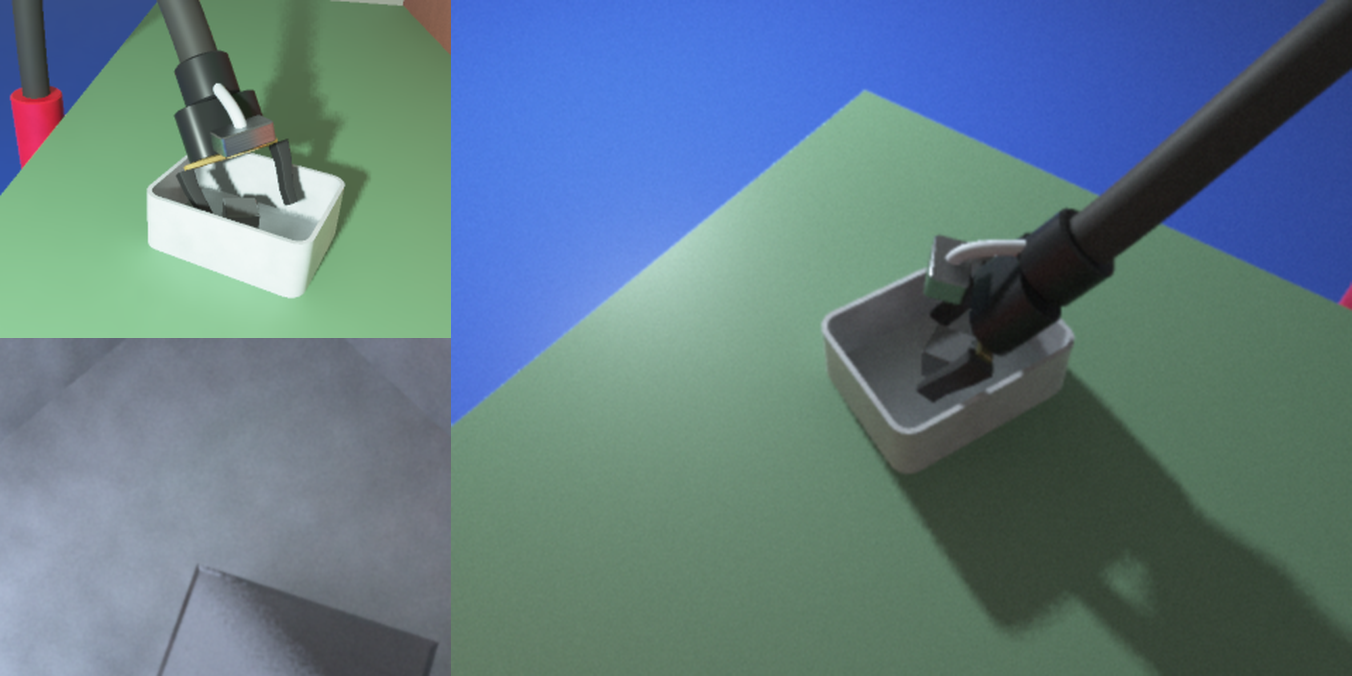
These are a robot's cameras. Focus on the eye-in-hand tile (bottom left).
[request] The bin @ (225, 453) is how far from the camera? (Unit: inches)
[reply] 5.4 inches
[request] distance the bin @ (225, 453) and pixel (363, 524)
(Unit: inches)
[reply] 1.5 inches
[request] Could you estimate how far pixel (200, 373) is from the camera? (Unit: inches)
[reply] 5.7 inches
[request] What is the depth value of pixel (160, 564)? (Unit: inches)
[reply] 5.2 inches
[request] Between pixel (284, 469) and pixel (100, 433), how far is it? (Unit: inches)
[reply] 2.0 inches
[request] Straight-line distance, pixel (367, 544) to pixel (160, 564)? (Unit: inches)
[reply] 2.0 inches
[request] How far away does pixel (100, 433) sit from the point where this was shot? (Unit: inches)
[reply] 5.7 inches
[request] From this vantage point, how far off is pixel (367, 544)? (Unit: inches)
[reply] 4.9 inches
